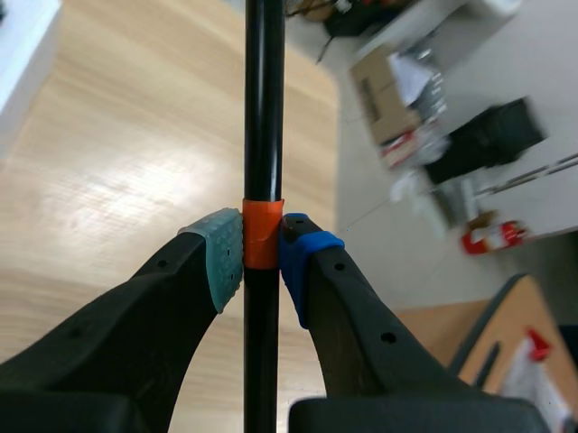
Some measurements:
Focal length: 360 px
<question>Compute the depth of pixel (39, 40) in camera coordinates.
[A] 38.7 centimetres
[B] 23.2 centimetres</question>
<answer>[B] 23.2 centimetres</answer>
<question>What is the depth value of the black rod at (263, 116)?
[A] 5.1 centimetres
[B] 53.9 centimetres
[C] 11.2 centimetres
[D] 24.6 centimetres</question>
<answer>[C] 11.2 centimetres</answer>
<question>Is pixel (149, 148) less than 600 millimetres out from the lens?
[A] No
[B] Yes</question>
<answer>[B] Yes</answer>
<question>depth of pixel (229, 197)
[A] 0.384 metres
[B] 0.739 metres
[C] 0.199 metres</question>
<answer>[A] 0.384 metres</answer>
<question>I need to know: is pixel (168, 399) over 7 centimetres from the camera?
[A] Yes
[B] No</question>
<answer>[A] Yes</answer>
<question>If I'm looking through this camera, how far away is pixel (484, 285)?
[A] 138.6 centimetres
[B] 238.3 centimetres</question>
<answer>[B] 238.3 centimetres</answer>
